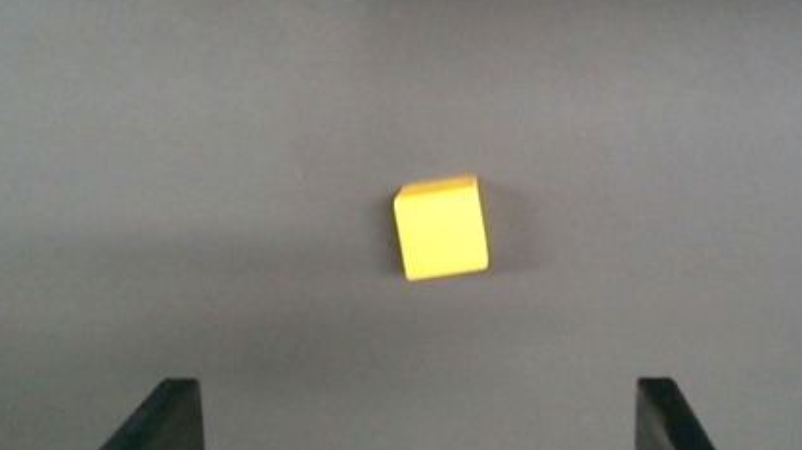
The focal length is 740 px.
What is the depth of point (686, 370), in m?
0.498
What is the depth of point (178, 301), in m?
0.501
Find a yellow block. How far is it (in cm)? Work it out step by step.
Pixel: (441, 230)
Edge pixels: (434, 182), (448, 275)
Apparent size = sqrt((448 - 434)^2 + (275 - 182)^2) = 94 px
Actual size: about 5.6 cm
Depth = focal length * actual size / apparent size = 740 * 5.6 / 94 = 44.1 cm
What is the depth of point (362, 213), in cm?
49.3
